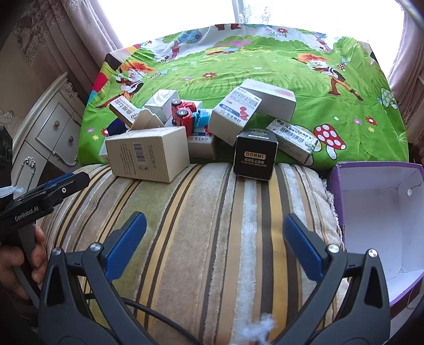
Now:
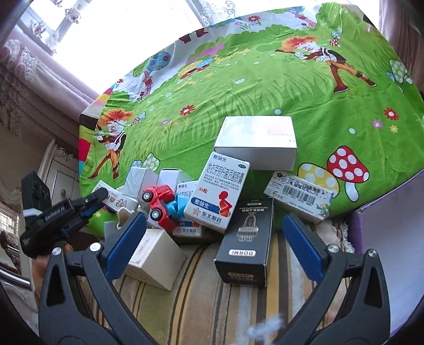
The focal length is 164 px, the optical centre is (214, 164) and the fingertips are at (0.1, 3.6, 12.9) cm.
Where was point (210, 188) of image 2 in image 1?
[234, 102]
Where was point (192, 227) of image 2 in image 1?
[205, 136]
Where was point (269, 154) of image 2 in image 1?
[276, 101]
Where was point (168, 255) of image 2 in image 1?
[180, 148]
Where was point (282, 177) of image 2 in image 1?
[281, 123]
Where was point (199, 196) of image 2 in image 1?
[226, 104]
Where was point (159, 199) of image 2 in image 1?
[186, 106]
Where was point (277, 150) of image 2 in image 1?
[283, 100]
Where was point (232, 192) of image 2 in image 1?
[249, 109]
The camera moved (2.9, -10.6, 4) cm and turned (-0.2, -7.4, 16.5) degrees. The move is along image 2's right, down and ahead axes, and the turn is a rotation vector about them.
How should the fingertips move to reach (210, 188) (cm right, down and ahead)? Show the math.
In image 1: (234, 102)
Lens distortion: small
With the camera's turn undone = (234, 102) rotated by (0.2, 7.4, -16.5) degrees = (237, 94)
Disparity in y = 94 − 188 = -94 px
Pixels from centre = 94 − 164 = -70 px
Depth = (focal length × move down − pixels from centre × move ahead) ÷ disparity = (164 × (-10.6) − (-70) × 4) ÷ (-94) = (-1738.4 − (-280)) ÷ (-94) = -1458.4 ÷ (-94) = 15.5 cm
Right of the camera = (x − centre x) × depth ÷ focal length = (210 − 214) × 15.5 ÷ 164 = -0.4 cm
Down from the camera = (y − centre y) × depth ÷ focal length = (188 − 164) × 15.5 ÷ 164 = 2.3 cm
From the fingertips = (right, down, depth) − fingertips = (-0.4, 2.3, 15.5) − (0.1, 3.6, 12.9) = (-0.5, -1.3, 2.6) cm
Is that point where the fingertips would close? no
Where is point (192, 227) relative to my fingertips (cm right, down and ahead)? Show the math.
In image 1: (205, 136)
Lens distortion: small
With the camera's turn undone = (205, 136) rotated by (0.2, 7.4, -16.5) degrees = (218, 136)
Disparity in y = 136 − 227 = -91 px
Pixels from centre = 136 − 164 = -28 px
Depth = (focal length × move down − pixels from centre × move ahead) ÷ disparity = (164 × (-10.6) − (-28) × 4) ÷ (-91) = (-1738.4 − (-112)) ÷ (-91) = -1626.4 ÷ (-91) = 17.9 cm
Right of the camera ≈ -2.6 cm
Down from the camera ≈ 7.3 cm
From the fingertips = (right, down, depth) − fingertips = (-2.6, 7.3, 17.9) − (0.1, 3.6, 12.9) = (-2.7, 3.7, 5.0) cm
Is that point where the fingertips would close? no
